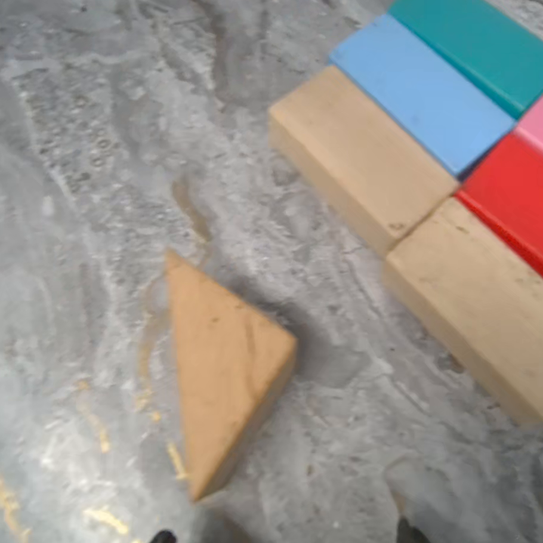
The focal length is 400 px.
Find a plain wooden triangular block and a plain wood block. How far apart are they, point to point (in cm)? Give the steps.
Plain wooden triangular block: at (232, 347), depth ≈ 9.8 cm
Plain wood block: at (522, 340), depth ≈ 11.1 cm
Difference in the image plane ≈ 7.9 cm
Depth difference = 11.1 - 9.8 = 1.3 cm
Total distance = √(difference in the image plane² + depth difference²) = √(7.9² + 1.3²) = 8.0 cm
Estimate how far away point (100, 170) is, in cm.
13.9
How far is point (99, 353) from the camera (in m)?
0.121
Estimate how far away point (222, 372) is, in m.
0.097
